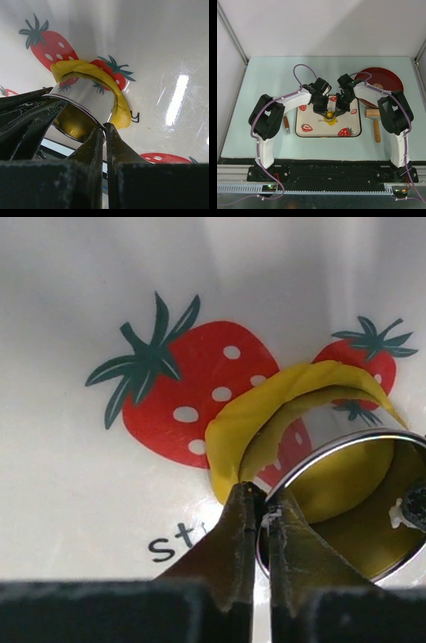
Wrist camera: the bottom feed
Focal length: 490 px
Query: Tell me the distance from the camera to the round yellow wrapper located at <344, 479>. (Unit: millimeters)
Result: 160 millimeters
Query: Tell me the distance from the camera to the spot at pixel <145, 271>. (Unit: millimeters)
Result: 123 millimeters
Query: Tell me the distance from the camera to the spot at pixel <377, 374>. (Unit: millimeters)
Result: 153 millimeters
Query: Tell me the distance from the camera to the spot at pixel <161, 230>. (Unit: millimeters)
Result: 118 millimeters
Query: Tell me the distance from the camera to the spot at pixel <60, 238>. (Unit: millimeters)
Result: 115 millimeters
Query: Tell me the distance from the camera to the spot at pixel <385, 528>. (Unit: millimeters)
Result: 159 millimeters
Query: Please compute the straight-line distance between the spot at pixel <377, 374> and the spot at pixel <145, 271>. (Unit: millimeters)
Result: 78 millimeters
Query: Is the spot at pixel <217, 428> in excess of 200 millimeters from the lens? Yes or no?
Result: no
